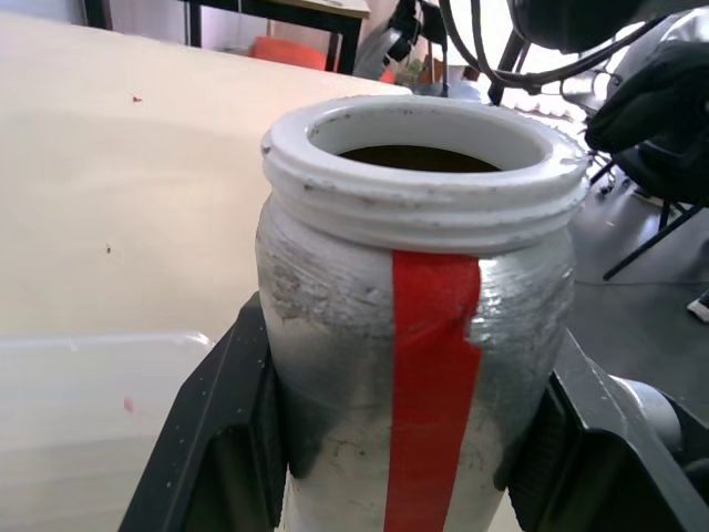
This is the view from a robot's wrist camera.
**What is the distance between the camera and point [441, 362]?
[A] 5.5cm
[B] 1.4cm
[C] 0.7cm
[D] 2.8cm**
A

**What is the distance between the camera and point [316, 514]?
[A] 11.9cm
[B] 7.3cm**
B

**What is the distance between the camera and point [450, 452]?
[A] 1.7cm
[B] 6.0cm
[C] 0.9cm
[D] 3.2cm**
B

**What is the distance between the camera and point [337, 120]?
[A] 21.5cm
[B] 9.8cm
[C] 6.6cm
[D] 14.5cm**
C

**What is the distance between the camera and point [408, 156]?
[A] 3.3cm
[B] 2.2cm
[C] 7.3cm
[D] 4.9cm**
C

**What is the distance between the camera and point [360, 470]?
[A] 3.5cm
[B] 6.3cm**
B

